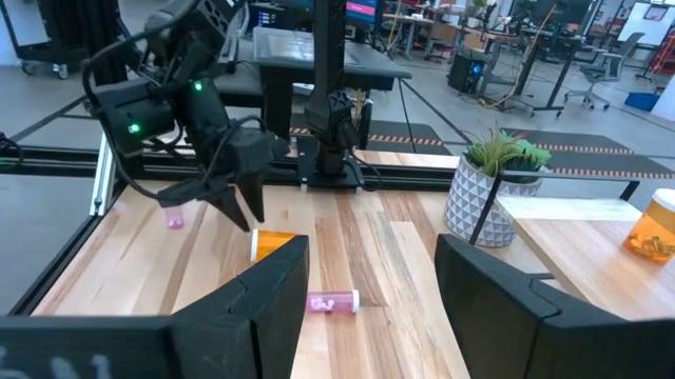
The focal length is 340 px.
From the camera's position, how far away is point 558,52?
4359 mm

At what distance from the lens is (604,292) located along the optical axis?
306mm

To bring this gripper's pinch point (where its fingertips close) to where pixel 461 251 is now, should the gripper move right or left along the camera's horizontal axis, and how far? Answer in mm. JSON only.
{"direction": "right", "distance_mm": 20}

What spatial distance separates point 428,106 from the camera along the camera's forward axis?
4145 millimetres

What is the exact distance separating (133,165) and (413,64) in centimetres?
548.0

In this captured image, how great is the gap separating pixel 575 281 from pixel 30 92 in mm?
4143

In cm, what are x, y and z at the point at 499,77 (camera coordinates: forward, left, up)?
(471.8, -214.3, 155.4)

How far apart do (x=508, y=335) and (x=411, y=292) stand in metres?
0.423

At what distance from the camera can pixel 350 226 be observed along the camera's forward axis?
0.584 meters

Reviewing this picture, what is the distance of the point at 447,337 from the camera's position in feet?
1.368

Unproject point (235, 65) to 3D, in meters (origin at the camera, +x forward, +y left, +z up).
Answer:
(1.136, 0.361, 0.412)

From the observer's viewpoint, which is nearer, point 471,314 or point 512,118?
point 471,314

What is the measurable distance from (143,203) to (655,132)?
229.83 inches

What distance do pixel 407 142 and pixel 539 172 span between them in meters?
2.613

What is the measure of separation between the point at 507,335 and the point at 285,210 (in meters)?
0.552

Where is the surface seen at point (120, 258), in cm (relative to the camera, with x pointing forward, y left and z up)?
(46.0, 30.2, -9.3)

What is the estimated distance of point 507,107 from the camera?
4.502 meters

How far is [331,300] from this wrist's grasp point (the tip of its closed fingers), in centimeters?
33.8

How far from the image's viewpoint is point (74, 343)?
34 mm

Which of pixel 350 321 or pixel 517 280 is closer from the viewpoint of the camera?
pixel 517 280

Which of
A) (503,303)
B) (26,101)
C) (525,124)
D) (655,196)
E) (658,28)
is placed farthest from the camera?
(658,28)

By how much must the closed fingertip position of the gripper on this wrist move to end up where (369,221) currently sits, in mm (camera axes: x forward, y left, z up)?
(493, -34, -38)

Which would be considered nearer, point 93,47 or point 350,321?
point 350,321

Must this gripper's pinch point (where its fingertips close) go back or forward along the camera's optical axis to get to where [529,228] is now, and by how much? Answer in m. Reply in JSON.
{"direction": "forward", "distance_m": 0.268}

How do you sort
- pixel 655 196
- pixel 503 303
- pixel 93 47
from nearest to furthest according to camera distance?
pixel 503 303 < pixel 655 196 < pixel 93 47

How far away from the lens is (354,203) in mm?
648

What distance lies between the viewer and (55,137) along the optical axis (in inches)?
95.47
